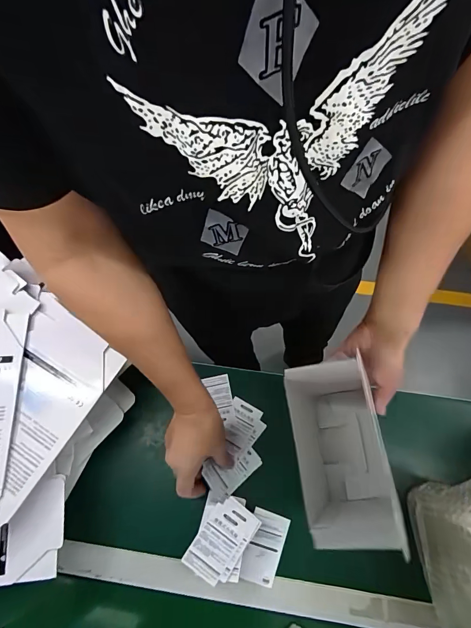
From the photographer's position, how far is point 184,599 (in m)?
0.538

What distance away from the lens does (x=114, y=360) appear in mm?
486

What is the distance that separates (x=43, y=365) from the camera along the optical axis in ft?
1.594

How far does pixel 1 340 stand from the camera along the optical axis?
493mm

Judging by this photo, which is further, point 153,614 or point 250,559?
point 153,614

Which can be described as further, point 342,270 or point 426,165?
point 342,270

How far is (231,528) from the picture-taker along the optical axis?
17.47 inches

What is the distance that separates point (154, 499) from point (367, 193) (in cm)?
55.7

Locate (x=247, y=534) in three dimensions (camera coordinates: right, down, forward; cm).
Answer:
(1.8, 30.5, 43.9)

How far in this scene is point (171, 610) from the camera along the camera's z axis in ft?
1.716

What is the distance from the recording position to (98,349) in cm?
49.0

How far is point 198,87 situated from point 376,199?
0.182m

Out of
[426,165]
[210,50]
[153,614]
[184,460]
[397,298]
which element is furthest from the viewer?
[153,614]

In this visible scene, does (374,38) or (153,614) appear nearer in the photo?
(374,38)

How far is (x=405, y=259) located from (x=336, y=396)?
237 mm

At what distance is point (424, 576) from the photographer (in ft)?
1.426

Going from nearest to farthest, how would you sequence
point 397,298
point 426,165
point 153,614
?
1. point 426,165
2. point 397,298
3. point 153,614

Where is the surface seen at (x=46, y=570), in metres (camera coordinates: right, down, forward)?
(-0.242, 0.332, 0.418)

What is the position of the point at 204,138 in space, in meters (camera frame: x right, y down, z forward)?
(-0.016, -0.096, 0.197)

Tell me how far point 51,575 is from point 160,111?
0.539 metres

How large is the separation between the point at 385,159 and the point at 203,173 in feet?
0.474

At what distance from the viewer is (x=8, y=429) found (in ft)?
1.484

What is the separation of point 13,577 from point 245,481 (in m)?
0.323
